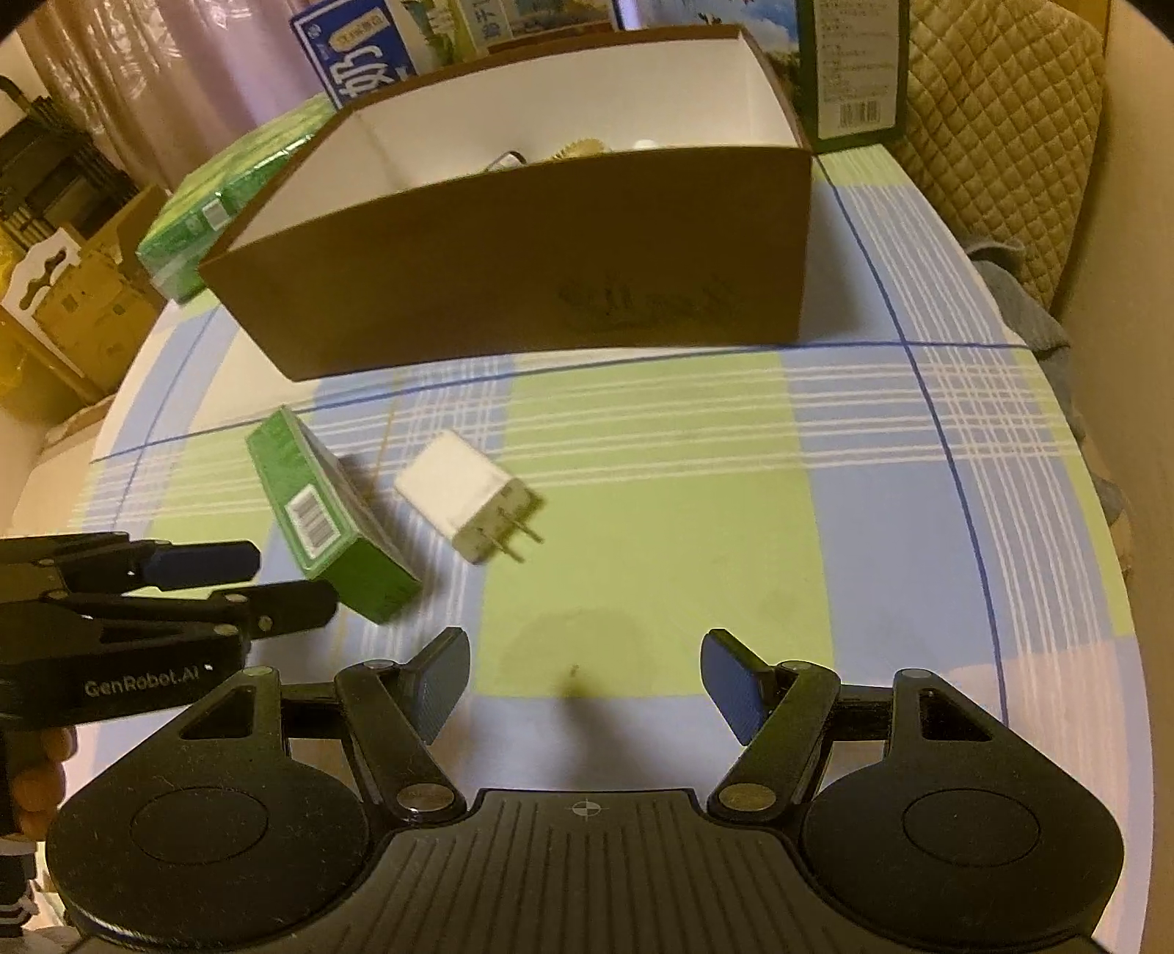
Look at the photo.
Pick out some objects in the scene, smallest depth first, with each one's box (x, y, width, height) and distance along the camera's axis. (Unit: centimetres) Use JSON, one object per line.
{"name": "brown open box", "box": [200, 26, 611, 353], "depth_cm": 19.9}
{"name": "small green box", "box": [247, 406, 173, 217], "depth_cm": 20.7}
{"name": "white power adapter", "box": [394, 430, 147, 133], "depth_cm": 23.6}
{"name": "green carton", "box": [137, 93, 198, 208], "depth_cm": 40.6}
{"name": "gray cloth", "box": [962, 238, 162, 287], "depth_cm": 48.7}

